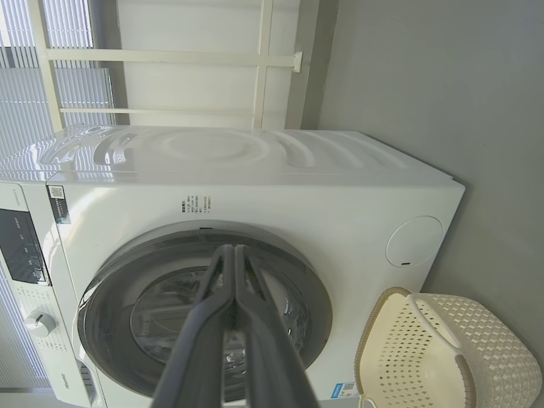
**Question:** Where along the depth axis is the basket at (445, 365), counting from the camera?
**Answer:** Roughly 0.62 m from the viewpoint.

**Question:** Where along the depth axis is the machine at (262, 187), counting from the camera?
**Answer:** Roughly 0.46 m from the viewpoint.

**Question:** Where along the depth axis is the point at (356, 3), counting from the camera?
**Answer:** Roughly 0.95 m from the viewpoint.

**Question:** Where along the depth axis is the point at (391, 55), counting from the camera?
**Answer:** Roughly 0.78 m from the viewpoint.

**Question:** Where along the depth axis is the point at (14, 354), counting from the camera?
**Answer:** Roughly 1.39 m from the viewpoint.

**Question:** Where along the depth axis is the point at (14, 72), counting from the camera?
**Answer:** Roughly 0.92 m from the viewpoint.

